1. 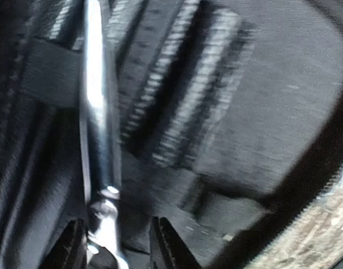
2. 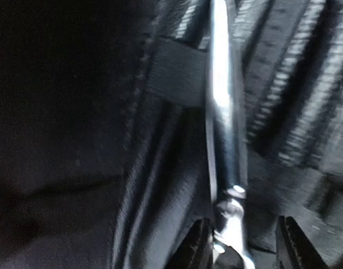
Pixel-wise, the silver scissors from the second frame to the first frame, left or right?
left

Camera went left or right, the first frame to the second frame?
left

